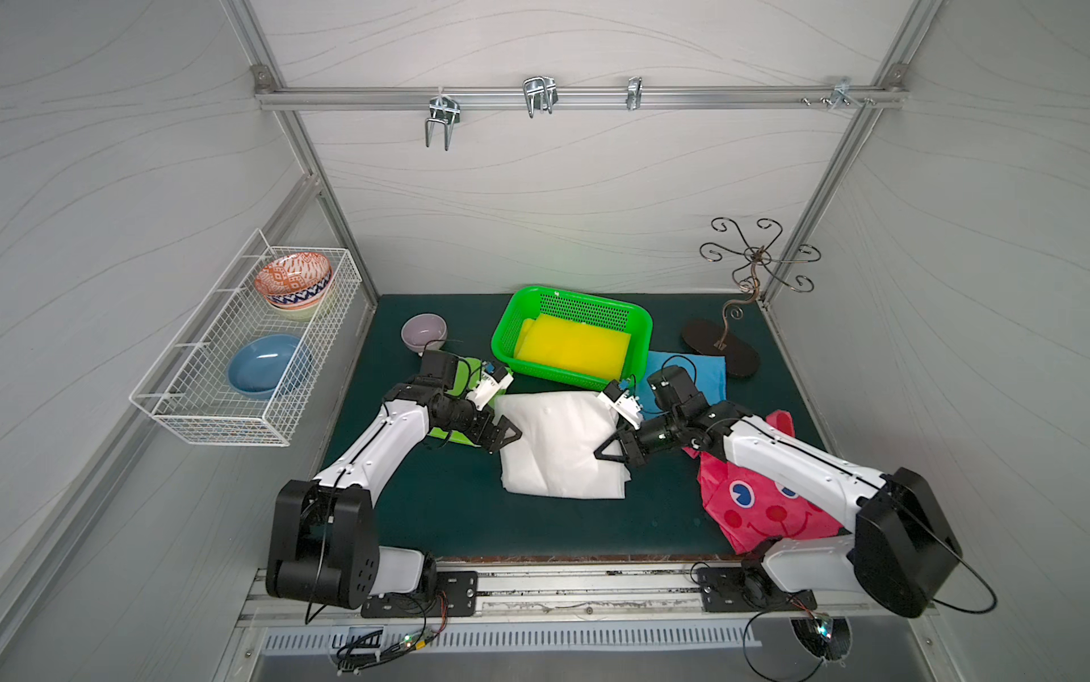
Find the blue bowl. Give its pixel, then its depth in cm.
(256, 367), 67.1 cm
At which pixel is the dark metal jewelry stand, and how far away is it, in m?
(728, 348), 1.097 m
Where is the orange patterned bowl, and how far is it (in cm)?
(297, 280), 75.0 cm
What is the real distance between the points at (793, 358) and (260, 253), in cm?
128.2
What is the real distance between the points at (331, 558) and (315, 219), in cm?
83.0
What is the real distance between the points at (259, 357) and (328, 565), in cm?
40.0
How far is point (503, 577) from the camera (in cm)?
78.8
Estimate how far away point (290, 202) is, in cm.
86.5
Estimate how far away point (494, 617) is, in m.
0.737
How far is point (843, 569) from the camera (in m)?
0.503
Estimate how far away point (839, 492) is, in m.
0.462
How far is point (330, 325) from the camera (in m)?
0.716
